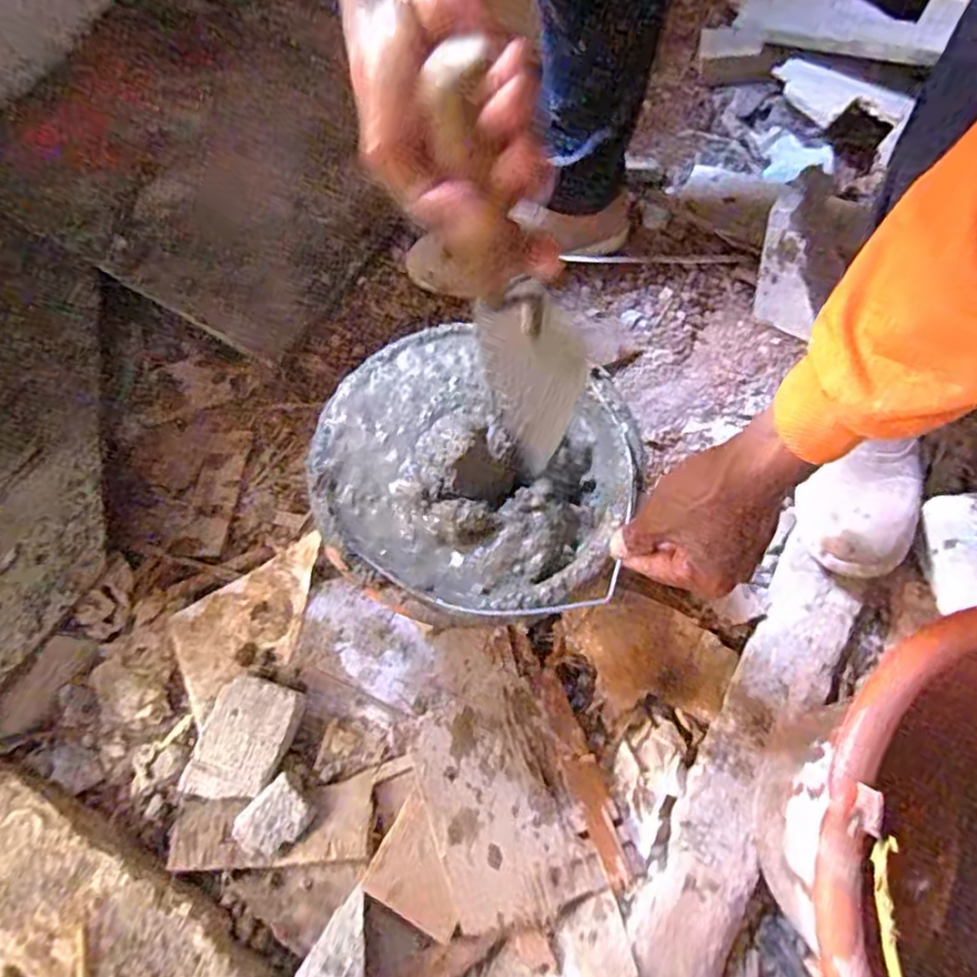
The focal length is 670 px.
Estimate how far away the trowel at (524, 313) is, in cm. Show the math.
Edge pixels: (432, 50), (561, 445)
True span ≈ 24.3 cm
Span in pixels = sqrt((561 - 432)^2 + (445 - 50)^2) = 416 px
Distance = focal length * true span / span in pixels = 670 * 24.3 / 416 = 39.1 cm
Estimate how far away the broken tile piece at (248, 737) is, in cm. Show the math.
Edge pixels: (267, 680), (215, 800)
True span ≈ 11.6 cm
Span in pixels = sqrt((267 - 215)^2 + (800 - 680)^2) = 131 px
Distance = focal length * true span / span in pixels = 670 * 11.6 / 131 = 59.3 cm
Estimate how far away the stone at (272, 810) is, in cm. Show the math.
Edge pixels: (242, 851), (302, 792)
True span ≈ 7.1 cm
Span in pixels = sqrt((302 - 242)^2 + (851 - 792)^2) = 84 px
Distance = focal length * true span / span in pixels = 670 * 7.1 / 84 = 56.6 cm
